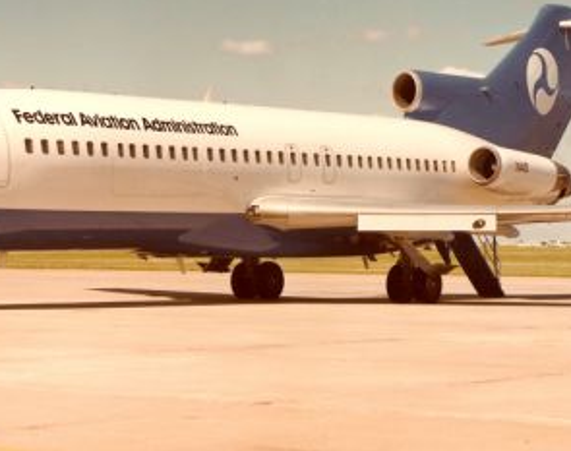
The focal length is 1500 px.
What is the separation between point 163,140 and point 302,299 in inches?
279

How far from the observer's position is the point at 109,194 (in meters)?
28.6

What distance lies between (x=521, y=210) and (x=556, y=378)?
1649cm

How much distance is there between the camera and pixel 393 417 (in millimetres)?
11902

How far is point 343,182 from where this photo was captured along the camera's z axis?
35.1 meters

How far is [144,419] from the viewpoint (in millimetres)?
11664

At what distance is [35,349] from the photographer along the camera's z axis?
18.3m

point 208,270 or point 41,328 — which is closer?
point 41,328

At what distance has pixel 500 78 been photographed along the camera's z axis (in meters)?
39.7

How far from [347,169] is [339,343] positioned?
1559 centimetres

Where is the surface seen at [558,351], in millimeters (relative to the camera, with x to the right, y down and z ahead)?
(3388, 1558, 18861)

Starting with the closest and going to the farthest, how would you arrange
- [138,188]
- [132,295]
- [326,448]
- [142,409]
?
[326,448], [142,409], [138,188], [132,295]

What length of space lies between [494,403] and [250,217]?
19283 millimetres

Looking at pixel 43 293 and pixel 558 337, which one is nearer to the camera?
pixel 558 337

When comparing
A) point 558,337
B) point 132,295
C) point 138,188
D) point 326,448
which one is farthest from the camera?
point 132,295

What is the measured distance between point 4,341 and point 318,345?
4.05 m

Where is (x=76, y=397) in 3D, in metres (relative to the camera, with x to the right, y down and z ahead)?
(-1.81, 1.49, 13.11)

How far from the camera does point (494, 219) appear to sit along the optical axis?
31.3 m

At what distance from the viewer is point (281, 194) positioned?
33018 millimetres

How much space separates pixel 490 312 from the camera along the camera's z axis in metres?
28.7

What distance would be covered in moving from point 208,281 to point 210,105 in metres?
17.8

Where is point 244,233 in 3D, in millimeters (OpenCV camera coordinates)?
(-863, 163, 31936)
